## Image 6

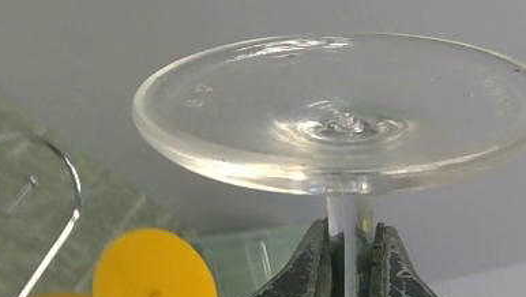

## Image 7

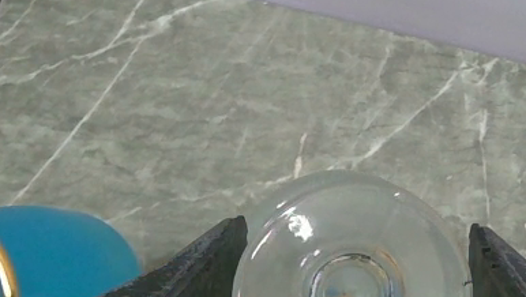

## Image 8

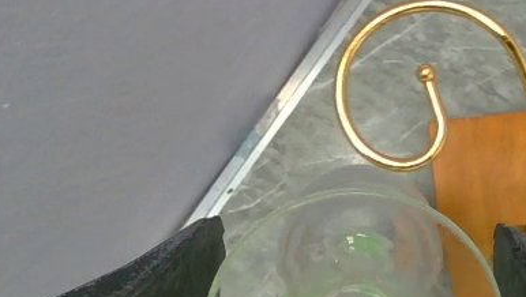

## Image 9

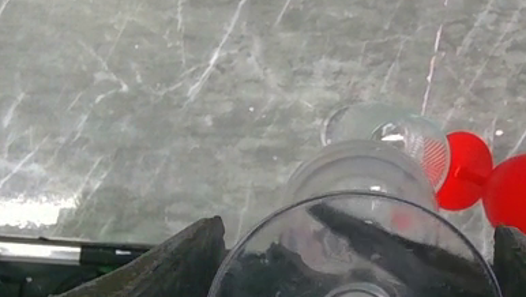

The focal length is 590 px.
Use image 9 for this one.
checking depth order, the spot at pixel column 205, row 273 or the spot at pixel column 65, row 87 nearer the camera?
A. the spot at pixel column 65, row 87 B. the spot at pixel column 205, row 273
B

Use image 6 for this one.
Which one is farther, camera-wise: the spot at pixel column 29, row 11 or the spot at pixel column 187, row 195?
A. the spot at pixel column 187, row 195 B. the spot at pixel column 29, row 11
A

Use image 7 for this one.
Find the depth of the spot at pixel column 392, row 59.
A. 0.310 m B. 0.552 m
B

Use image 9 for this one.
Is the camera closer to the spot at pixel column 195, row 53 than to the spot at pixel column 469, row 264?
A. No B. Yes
A

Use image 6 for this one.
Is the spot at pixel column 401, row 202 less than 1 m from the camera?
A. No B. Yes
B

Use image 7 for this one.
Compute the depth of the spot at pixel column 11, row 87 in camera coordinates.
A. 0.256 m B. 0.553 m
B

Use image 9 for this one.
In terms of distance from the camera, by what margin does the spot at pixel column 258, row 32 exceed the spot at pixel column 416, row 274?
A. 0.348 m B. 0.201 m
A

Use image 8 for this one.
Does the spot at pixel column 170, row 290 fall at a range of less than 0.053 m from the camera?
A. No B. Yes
A

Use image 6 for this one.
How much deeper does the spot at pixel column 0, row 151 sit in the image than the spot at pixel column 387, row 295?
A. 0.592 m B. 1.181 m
A

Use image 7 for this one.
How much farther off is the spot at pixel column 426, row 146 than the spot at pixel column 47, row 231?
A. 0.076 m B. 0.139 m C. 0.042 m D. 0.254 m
D

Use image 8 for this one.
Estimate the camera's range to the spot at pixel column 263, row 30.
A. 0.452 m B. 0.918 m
A

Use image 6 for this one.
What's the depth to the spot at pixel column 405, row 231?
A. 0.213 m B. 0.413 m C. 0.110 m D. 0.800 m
D

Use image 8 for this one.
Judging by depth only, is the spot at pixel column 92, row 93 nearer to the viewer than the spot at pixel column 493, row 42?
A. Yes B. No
A

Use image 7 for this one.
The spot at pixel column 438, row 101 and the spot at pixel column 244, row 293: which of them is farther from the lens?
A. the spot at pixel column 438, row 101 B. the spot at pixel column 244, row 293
A

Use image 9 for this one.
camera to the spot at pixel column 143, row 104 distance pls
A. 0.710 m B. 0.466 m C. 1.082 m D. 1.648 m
B

